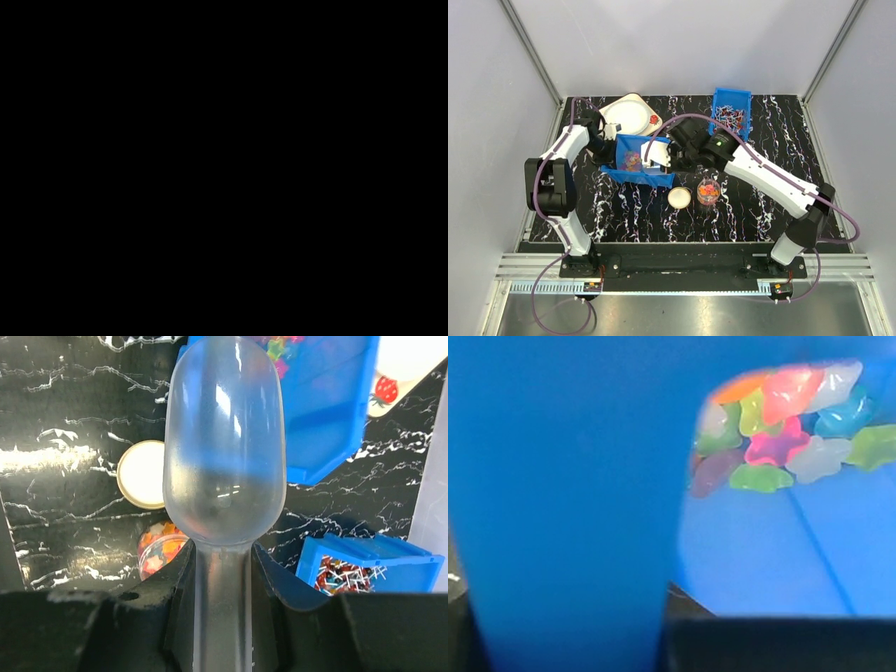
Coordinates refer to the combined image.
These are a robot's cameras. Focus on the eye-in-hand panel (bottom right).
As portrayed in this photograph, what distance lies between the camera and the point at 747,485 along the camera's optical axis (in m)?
0.192

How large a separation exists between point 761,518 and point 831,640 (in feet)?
0.494

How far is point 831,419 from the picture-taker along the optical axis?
189mm

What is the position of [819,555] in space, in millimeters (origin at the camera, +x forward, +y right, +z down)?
(178, 44, 15)

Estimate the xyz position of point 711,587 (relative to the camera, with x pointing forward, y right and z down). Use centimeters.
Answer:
(16.3, 1.1, 2.3)

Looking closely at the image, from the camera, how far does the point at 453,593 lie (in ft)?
0.784

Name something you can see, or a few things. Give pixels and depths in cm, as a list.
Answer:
- candies (792, 436): 18.7 cm

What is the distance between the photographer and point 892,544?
0.185m

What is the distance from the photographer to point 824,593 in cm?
17.0

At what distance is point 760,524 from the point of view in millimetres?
183

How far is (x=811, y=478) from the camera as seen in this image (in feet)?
0.644

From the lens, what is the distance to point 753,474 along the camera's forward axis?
0.190m
